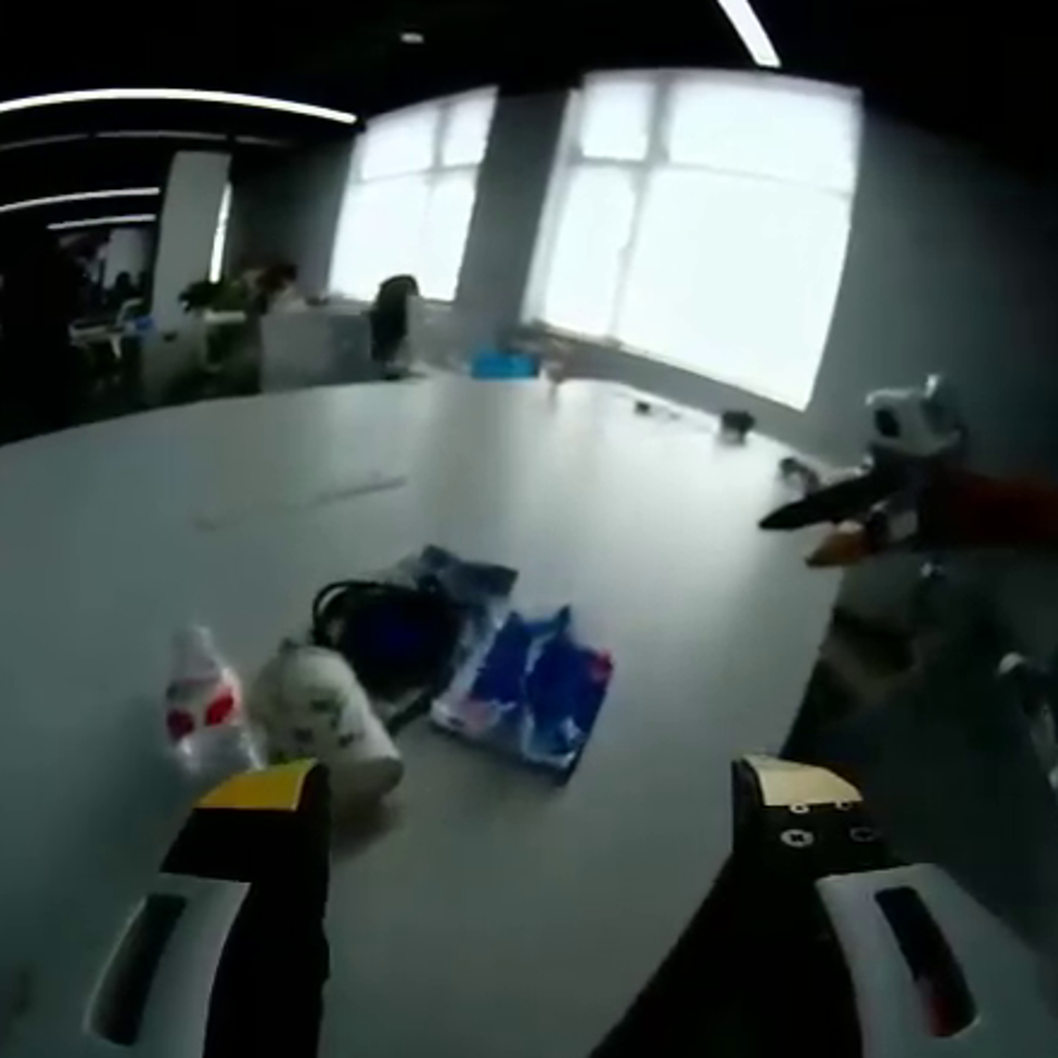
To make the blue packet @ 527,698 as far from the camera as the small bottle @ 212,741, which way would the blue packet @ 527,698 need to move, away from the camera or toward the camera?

Toward the camera.

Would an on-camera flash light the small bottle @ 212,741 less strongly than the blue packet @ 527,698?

No.

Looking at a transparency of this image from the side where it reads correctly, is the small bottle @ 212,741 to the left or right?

Left.

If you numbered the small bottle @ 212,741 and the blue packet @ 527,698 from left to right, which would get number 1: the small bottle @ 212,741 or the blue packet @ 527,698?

The small bottle.

